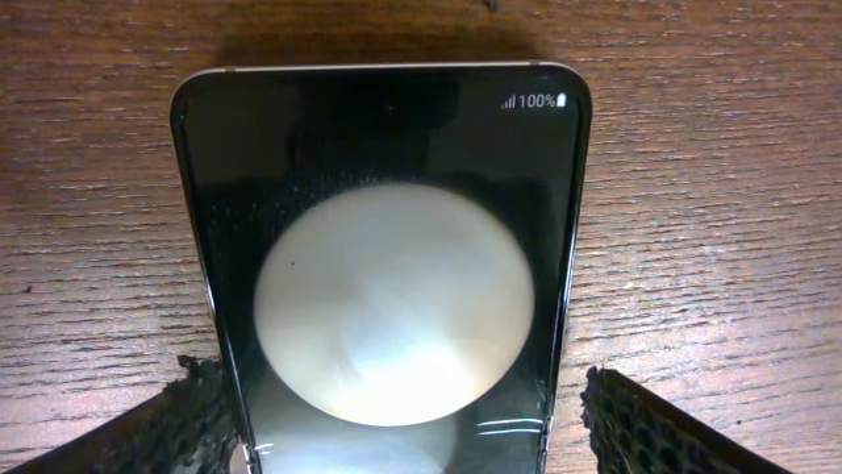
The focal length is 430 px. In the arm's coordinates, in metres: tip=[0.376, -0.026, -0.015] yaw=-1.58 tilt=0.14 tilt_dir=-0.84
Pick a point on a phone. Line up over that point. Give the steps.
Phone: pixel (305, 142)
Where the gripper would land: (417, 388)
Error right in the image ≈ -0.020 m
Error up in the image ≈ 0.055 m
Image right, in the arm's axes = (cos(yaw), sin(yaw)) = (cos(-1.58), sin(-1.58)) = (-0.009, -1.000)
Image up, in the arm's axes = (-sin(yaw), cos(yaw)) = (1.000, -0.009)
Move = error right × image right + error up × image up = -0.020 × (-0.009, -1.000) + 0.055 × (1.000, -0.009) = (0.055, 0.020) m
New position = tip + move = (0.376, -0.026) + (0.055, 0.020) = (0.431, -0.006) m
Length of the move = √(0.055² + 0.020²) = 0.059 m
Lined up before moving (within 0.02 m)? 0.059 ≥ 0.02, so no
